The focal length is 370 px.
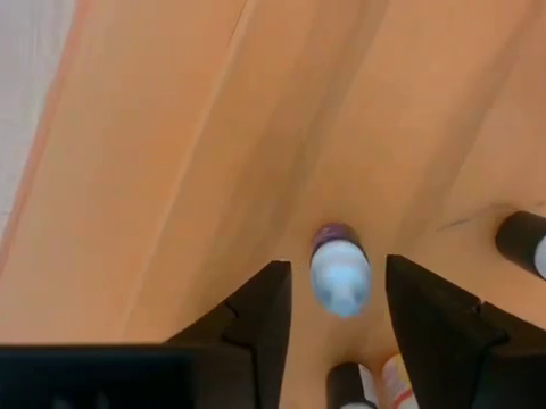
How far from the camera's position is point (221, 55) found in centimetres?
12.0

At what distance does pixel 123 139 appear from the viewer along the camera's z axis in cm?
12.8

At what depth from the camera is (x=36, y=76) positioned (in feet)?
0.42

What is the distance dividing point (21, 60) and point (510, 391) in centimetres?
16.0

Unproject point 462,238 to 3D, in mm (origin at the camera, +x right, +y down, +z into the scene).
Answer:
(66, 12, 122)

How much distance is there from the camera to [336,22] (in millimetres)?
115

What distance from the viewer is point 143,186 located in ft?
0.43

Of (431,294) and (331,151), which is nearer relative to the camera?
(431,294)

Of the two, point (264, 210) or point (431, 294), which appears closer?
point (431, 294)

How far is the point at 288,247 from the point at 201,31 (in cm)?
7.6

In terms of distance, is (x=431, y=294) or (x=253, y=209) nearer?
(x=431, y=294)

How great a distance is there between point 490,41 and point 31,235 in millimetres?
170

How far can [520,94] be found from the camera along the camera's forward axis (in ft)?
0.37

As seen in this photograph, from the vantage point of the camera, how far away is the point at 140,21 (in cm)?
12.1

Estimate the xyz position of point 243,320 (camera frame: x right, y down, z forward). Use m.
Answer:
(-0.005, 0.021, 0.066)

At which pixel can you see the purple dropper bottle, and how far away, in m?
(338, 265), 0.091 m

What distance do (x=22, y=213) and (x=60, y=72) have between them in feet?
0.17

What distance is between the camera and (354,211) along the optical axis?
0.408ft
